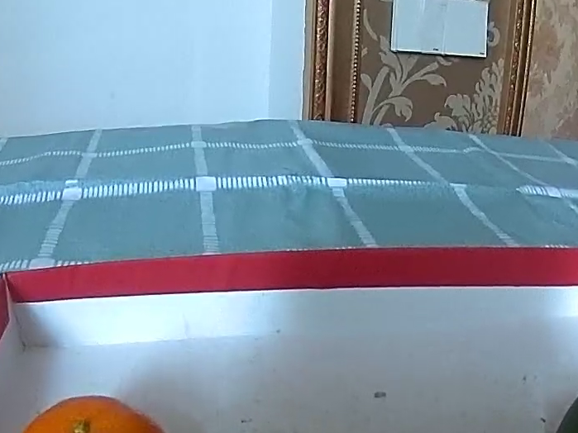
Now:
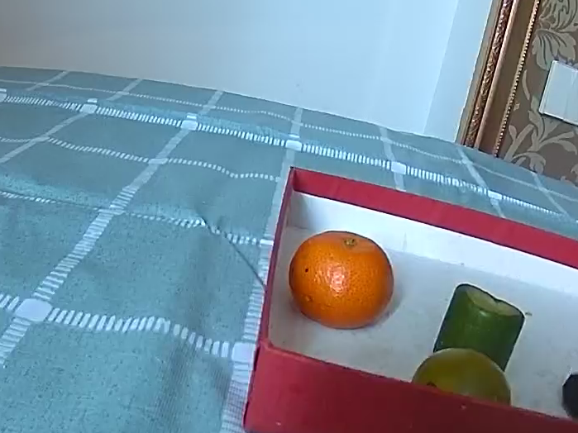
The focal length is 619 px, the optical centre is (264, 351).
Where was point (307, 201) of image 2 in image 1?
[40, 311]
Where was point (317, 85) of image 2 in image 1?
[134, 89]
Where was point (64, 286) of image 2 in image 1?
out of view
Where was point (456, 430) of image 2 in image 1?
out of view
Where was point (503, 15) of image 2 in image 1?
out of view
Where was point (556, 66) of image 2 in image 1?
out of view
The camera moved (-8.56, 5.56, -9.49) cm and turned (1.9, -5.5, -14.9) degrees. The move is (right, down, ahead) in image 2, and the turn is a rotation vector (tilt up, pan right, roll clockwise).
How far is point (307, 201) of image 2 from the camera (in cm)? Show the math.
Same point in image 1: (40, 311)
Lens distortion: too large to triangulate
Depth ≈ 33.8 cm
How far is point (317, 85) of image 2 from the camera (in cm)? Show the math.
Same point in image 1: (134, 89)
Lens distortion: too large to triangulate
Depth ≈ 84.9 cm
